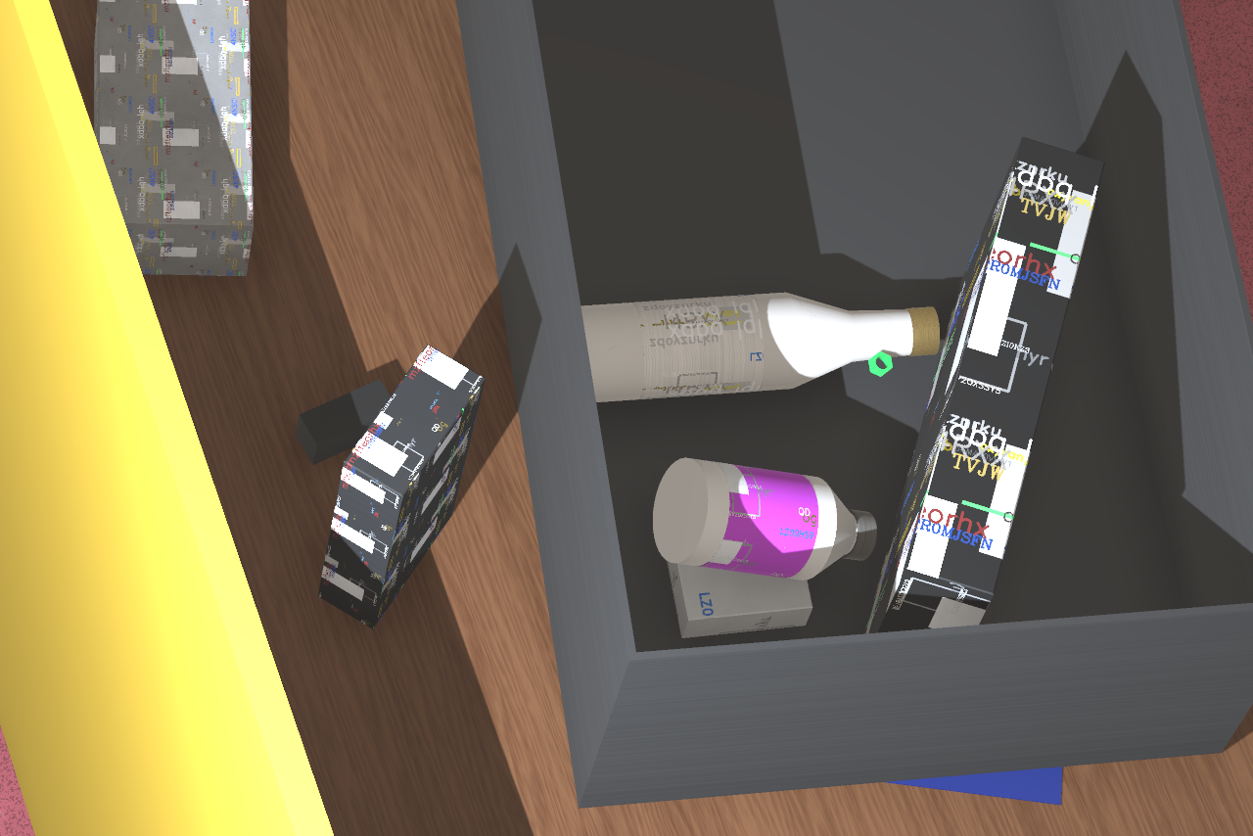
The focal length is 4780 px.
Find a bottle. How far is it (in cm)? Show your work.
Pixel: (739, 343)
Endpoints: (758, 294), (765, 390)
Apparent span = √((765 − 758)² + (390 − 294)²) = 96 px
Actual span ≈ 5.9 cm
Depth = focal length × actual span / apparent span = 4780 × 5.9 / 96 = 293.8 cm
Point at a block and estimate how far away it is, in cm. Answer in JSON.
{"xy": [340, 421], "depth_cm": 291.0}
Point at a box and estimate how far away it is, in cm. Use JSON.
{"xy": [178, 130], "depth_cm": 294.0}
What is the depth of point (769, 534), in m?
2.834
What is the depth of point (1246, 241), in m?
4.004
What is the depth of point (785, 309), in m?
2.947
